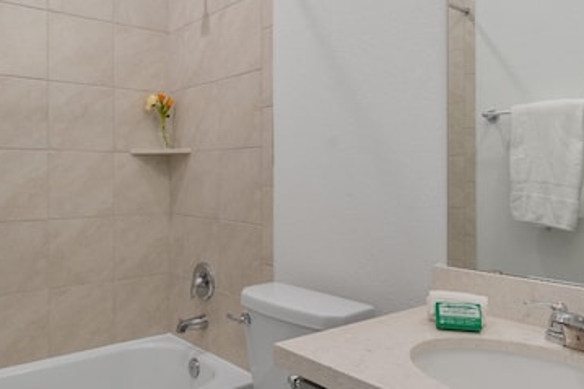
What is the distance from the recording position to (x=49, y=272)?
2.06 m

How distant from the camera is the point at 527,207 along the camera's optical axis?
119cm

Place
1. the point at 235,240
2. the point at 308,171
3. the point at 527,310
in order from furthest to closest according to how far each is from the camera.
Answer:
the point at 235,240
the point at 308,171
the point at 527,310

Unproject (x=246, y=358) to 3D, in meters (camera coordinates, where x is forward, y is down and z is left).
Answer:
(1.99, 0.63, 0.18)

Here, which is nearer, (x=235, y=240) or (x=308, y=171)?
(x=308, y=171)

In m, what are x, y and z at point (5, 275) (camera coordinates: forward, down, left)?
(1.96, 0.32, 1.14)

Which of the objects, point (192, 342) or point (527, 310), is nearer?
point (527, 310)

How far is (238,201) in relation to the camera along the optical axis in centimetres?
198

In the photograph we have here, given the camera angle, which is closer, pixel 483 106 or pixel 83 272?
pixel 483 106

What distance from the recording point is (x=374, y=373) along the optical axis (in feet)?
2.71

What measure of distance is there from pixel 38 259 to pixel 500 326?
68.5 inches

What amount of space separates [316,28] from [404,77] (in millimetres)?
398

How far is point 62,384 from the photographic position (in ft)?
6.74

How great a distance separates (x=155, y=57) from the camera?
2328mm

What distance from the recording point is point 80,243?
84.2 inches

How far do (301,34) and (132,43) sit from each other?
0.97 metres

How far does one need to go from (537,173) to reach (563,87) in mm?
194

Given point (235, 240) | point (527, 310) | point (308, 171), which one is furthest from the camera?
point (235, 240)

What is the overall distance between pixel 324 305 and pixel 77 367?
1.23m

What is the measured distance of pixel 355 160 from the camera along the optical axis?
1.52m

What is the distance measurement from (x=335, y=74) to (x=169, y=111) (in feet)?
3.36

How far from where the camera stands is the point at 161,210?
239 centimetres

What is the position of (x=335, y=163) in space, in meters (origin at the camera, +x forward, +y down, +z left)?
(1.59, -0.10, -0.13)
